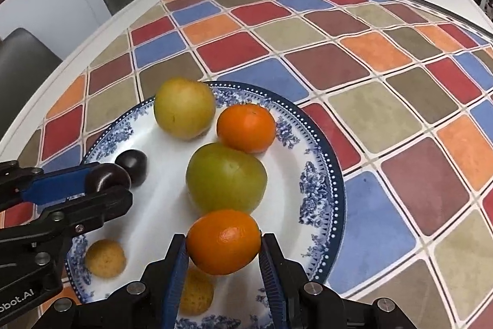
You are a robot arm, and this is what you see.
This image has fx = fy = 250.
To grasp the orange at (223, 241), the gripper must open about 3.4 cm.
The z-distance from the camera to the orange at (223, 241) is 10.5 cm.
